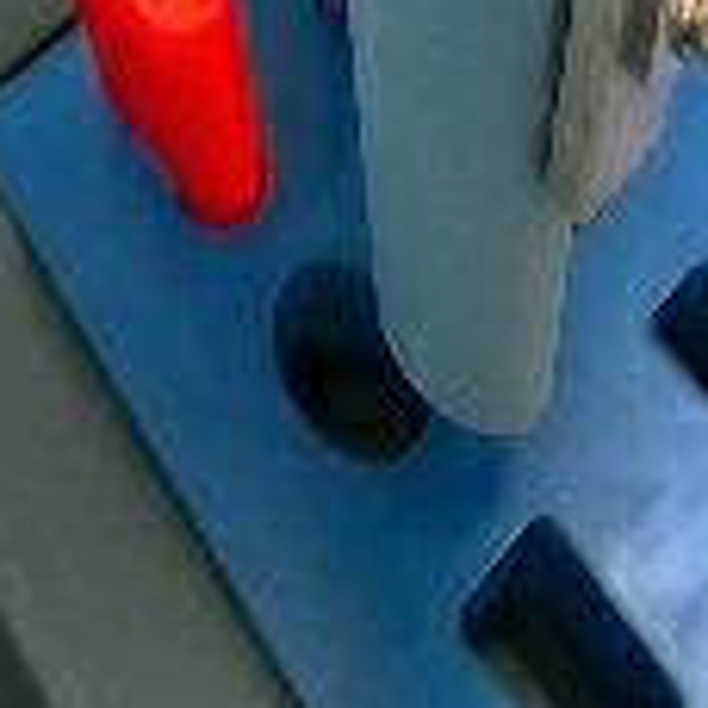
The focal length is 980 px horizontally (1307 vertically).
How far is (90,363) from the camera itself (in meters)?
0.292

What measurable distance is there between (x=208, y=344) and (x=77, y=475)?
6.7 cm

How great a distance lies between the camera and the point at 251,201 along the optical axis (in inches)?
9.71

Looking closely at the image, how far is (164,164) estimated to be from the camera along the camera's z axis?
24.8cm

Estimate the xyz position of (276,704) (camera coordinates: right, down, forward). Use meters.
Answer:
(-0.019, 0.066, 0.254)

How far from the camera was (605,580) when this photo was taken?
0.210 metres

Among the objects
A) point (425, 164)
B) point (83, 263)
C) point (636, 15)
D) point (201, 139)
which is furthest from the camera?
point (83, 263)

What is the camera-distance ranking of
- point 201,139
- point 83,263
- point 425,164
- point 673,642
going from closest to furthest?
point 425,164, point 673,642, point 201,139, point 83,263

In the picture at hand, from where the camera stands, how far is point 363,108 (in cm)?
14.9

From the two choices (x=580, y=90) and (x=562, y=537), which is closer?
(x=580, y=90)

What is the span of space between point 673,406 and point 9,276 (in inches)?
7.85

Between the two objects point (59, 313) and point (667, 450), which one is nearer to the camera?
point (667, 450)

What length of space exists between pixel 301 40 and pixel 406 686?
0.443 feet

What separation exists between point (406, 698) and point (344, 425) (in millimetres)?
85

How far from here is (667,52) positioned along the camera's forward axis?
0.111 meters

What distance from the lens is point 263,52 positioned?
0.878 feet

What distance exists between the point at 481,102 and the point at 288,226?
12.6 cm

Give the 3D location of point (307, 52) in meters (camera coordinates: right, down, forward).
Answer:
(-0.013, -0.063, 0.267)

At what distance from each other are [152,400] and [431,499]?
0.221ft

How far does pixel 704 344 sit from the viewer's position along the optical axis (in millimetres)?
255

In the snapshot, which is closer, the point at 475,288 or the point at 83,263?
the point at 475,288

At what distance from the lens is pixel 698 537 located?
21.2 cm

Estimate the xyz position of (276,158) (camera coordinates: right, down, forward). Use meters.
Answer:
(-0.020, -0.039, 0.254)
